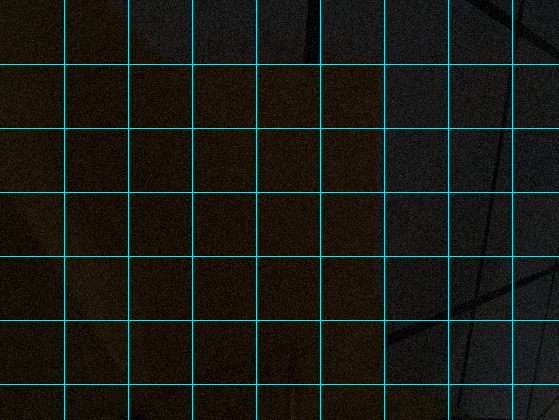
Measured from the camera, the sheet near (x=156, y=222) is 68 mm away.
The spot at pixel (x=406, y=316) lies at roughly 129 mm from the camera.
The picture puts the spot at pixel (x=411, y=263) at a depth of 126 mm.
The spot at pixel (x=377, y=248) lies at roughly 113 mm from the camera.
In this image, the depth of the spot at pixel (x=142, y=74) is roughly 62 mm.
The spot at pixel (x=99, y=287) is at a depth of 64 mm.
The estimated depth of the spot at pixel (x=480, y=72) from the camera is 135 mm.
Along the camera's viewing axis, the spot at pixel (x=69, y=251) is 60 mm out.
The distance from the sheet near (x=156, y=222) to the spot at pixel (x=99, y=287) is 13 mm.
